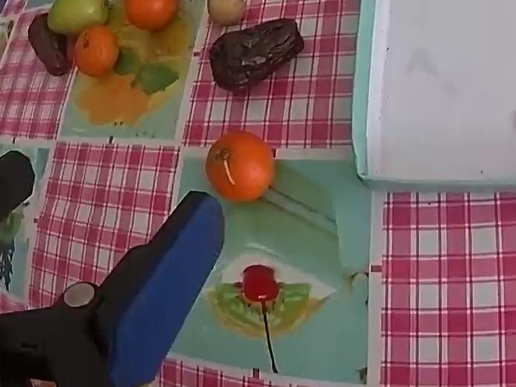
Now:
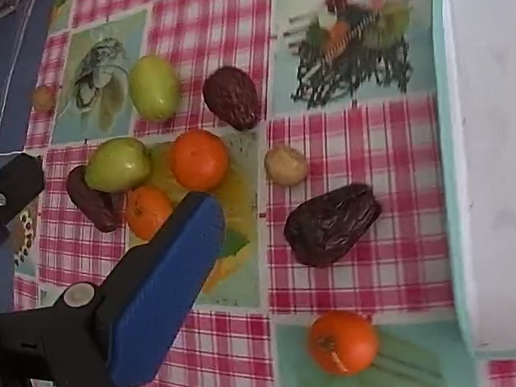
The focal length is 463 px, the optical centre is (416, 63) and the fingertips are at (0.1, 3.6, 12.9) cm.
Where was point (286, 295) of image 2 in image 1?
[201, 127]
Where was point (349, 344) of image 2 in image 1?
[242, 159]
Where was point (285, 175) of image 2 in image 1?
[224, 11]
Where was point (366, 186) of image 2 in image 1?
[293, 22]
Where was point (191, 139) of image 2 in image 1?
out of view
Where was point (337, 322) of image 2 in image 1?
[236, 138]
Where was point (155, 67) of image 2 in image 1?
out of view
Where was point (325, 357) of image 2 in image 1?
[217, 170]
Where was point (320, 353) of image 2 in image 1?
[214, 168]
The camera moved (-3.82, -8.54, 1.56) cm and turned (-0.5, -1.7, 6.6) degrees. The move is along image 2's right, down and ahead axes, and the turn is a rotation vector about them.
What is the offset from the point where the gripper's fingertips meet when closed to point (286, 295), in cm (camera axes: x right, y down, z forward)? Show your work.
In image 1: (201, 127)
Lens distortion: too large to triangulate
Estimated depth ≈ 23.7 cm
Right of the camera ≈ -7.6 cm
Down from the camera ≈ 13.5 cm
Offset = (right, down, depth) - fingertips = (-7.6, 13.5, 23.7) - (0.1, 3.6, 12.9) = (-7.7, 9.9, 10.8) cm
Is that point where the fingertips would close? no
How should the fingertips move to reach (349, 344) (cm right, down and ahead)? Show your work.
In image 1: (242, 159)
Lens distortion: too large to triangulate
Estimated depth ≈ 19.6 cm
Right of the camera ≈ -3.3 cm
Down from the camera ≈ 13.8 cm
Offset = (right, down, depth) - fingertips = (-3.3, 13.8, 19.6) - (0.1, 3.6, 12.9) = (-3.4, 10.2, 6.7) cm
Is that point where the fingertips would close? no
